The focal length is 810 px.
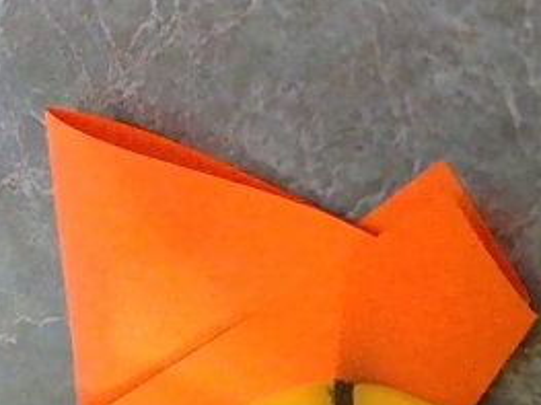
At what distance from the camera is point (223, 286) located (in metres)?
0.107

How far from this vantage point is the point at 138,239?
11.8cm

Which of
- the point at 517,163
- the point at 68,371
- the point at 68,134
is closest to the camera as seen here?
the point at 517,163

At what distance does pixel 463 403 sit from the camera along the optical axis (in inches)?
3.24

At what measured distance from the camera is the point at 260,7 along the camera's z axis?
89 millimetres

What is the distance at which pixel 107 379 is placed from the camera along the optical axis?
137mm

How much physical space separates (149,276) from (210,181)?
0.076 feet

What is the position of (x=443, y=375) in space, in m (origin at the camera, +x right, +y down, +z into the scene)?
(0.018, 0.018, 0.083)

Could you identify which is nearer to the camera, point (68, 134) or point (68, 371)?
point (68, 134)

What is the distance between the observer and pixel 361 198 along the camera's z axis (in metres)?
0.086

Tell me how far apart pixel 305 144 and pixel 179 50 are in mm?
24

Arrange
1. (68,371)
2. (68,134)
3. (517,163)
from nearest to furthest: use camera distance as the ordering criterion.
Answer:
1. (517,163)
2. (68,134)
3. (68,371)

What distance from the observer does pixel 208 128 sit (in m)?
0.103

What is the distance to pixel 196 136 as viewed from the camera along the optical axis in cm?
10.6

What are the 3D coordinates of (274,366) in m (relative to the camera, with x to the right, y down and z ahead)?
(0.001, 0.021, 0.104)

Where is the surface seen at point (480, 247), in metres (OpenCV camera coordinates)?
(0.020, 0.004, 0.075)

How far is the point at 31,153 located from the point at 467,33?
9.4 centimetres

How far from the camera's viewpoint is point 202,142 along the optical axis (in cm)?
10.5

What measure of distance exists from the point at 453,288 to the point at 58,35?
3.03 inches

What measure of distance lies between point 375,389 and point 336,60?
0.117ft

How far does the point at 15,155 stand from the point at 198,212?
5.7cm
